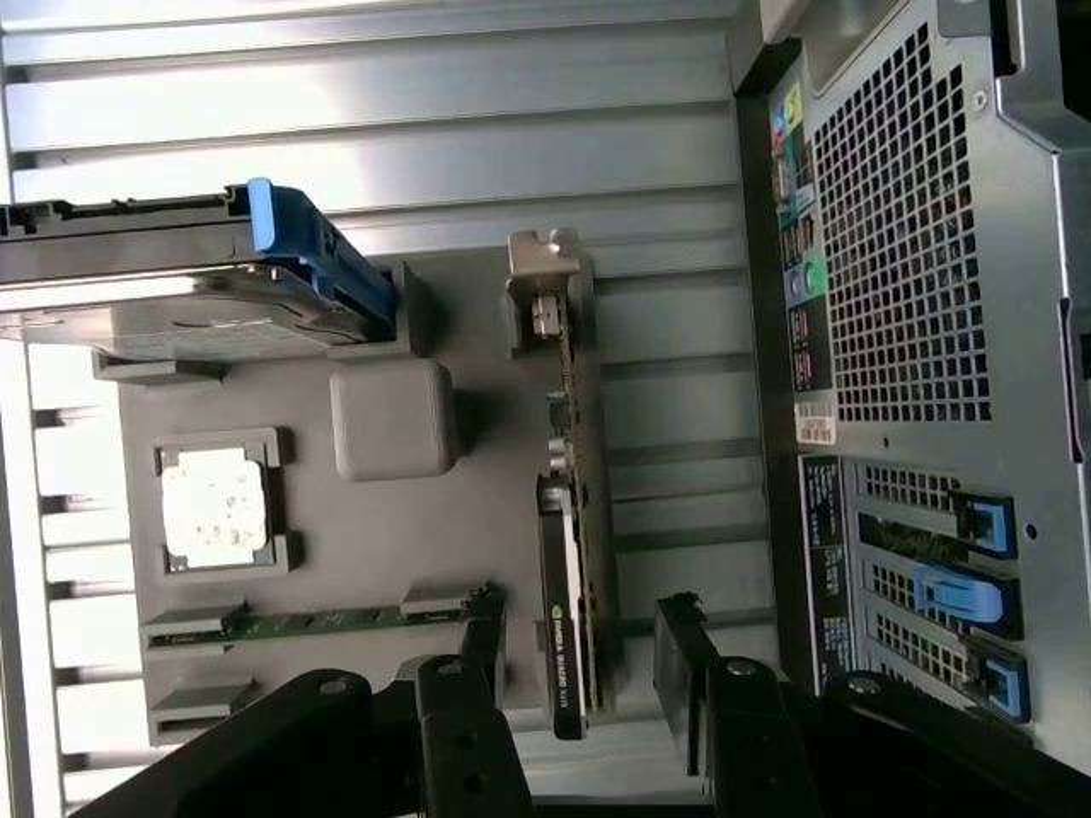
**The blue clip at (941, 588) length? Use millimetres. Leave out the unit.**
23

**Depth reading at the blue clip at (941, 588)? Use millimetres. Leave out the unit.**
182

